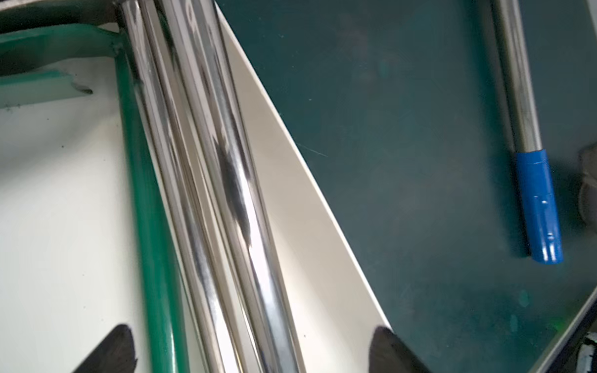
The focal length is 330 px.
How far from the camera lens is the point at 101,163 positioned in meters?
0.173

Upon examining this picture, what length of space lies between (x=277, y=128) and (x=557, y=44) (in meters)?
0.452

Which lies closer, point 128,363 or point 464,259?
point 128,363

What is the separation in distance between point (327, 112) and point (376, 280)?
5.27 inches

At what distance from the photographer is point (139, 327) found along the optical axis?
0.613ft

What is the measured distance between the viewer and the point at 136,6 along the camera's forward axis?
13.2 cm

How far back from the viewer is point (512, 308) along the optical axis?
15.22 inches

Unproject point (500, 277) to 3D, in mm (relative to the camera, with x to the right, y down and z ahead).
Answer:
(199, 83, 376)

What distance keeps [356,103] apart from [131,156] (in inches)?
7.05

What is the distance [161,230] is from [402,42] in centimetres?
25.2

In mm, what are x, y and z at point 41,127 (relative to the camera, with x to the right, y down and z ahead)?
(-137, -29, 157)

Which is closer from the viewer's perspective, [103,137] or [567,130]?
[103,137]

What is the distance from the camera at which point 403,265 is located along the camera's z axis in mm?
303

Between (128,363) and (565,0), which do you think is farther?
(565,0)

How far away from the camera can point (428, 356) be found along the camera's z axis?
1.051 ft

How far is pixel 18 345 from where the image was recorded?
6.08 inches

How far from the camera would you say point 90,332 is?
0.173 meters

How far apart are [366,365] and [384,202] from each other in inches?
4.55

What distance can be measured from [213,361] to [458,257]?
259mm

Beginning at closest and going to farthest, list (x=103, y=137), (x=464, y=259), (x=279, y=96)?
1. (x=103, y=137)
2. (x=279, y=96)
3. (x=464, y=259)

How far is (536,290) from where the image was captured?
1.346ft

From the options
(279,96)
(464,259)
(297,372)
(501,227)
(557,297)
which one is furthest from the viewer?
(557,297)

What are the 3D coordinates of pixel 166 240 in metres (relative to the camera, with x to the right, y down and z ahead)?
(-0.073, 0.027, 0.176)
